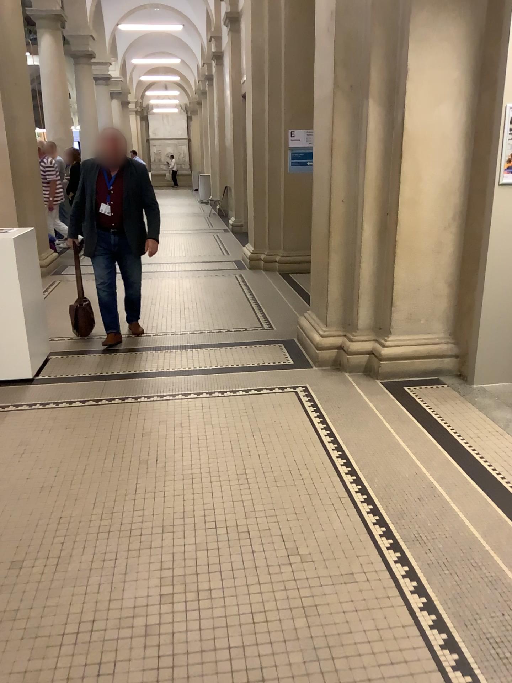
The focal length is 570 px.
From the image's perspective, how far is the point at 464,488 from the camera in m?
2.61

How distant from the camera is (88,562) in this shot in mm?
2160

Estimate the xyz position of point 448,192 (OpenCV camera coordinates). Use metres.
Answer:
(1.23, -0.95, 3.65)

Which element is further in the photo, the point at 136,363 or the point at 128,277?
the point at 128,277

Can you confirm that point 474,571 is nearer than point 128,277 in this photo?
Yes

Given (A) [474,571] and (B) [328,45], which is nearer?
(A) [474,571]

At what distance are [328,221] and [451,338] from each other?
1213mm

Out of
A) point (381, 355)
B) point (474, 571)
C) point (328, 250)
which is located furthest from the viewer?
point (328, 250)

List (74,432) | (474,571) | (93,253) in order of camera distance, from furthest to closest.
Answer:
(93,253), (74,432), (474,571)

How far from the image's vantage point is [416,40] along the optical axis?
3.45m

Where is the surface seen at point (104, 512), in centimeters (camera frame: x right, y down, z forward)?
(-66, 75, 247)

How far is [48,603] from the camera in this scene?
197cm

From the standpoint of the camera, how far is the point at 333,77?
3.75 m

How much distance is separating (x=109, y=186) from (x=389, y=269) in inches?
89.8

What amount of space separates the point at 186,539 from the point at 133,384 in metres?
1.77

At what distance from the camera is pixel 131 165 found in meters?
4.53

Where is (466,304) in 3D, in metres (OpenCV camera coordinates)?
(1.40, -0.24, 3.80)

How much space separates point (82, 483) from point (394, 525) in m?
1.44

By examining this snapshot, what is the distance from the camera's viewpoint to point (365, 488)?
2.62m

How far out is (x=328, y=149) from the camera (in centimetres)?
397

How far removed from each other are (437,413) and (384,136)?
5.95 ft

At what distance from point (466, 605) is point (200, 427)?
1.74 meters

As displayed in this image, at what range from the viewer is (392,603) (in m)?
1.94
